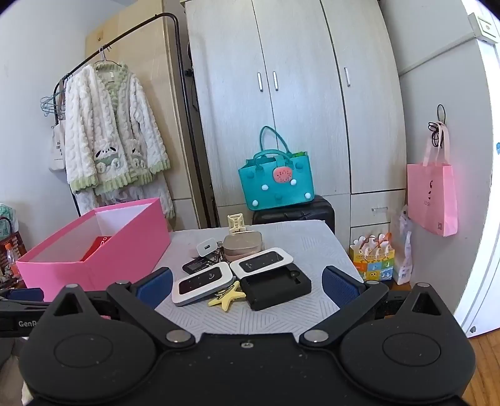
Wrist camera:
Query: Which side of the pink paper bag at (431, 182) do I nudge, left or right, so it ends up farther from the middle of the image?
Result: left
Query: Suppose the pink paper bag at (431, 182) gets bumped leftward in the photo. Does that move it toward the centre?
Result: yes
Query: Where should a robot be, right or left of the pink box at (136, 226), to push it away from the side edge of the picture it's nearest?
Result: left
